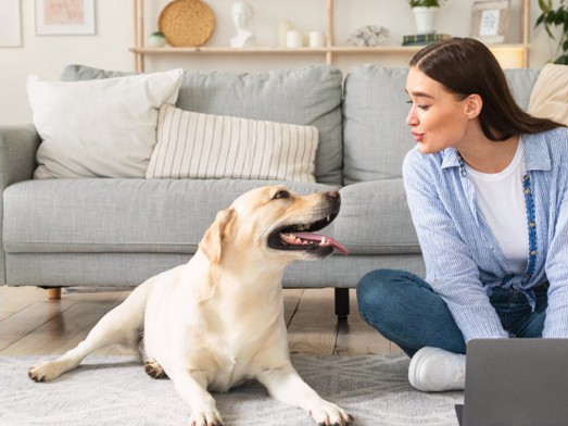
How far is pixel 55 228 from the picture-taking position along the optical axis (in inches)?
104

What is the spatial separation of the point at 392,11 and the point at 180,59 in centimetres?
133

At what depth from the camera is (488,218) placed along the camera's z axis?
6.45ft

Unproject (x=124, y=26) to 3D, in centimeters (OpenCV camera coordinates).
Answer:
(-98, -114, 545)

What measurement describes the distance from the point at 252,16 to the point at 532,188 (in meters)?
3.72

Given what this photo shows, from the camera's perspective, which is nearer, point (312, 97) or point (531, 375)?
point (531, 375)

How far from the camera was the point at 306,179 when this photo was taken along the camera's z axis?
2.95 meters

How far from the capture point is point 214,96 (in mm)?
3219

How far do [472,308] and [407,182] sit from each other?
1.16ft

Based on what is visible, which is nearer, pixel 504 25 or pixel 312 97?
pixel 312 97

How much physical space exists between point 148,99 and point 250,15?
7.88 feet

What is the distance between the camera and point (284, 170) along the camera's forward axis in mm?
2929

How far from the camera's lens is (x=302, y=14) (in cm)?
541

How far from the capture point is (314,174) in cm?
314

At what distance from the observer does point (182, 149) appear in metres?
2.98

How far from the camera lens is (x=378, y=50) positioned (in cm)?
513

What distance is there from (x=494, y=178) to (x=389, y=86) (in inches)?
51.1

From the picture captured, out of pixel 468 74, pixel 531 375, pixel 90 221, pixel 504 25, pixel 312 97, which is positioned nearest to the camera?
pixel 531 375

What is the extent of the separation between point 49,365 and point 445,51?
119cm

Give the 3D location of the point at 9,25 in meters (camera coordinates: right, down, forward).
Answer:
(-1.69, -1.15, 5.49)

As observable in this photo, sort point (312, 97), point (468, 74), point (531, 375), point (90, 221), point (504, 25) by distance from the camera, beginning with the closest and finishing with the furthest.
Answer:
point (531, 375) → point (468, 74) → point (90, 221) → point (312, 97) → point (504, 25)

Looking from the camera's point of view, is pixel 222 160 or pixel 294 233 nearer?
pixel 294 233

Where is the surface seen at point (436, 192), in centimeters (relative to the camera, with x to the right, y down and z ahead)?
(35, -5, 201)
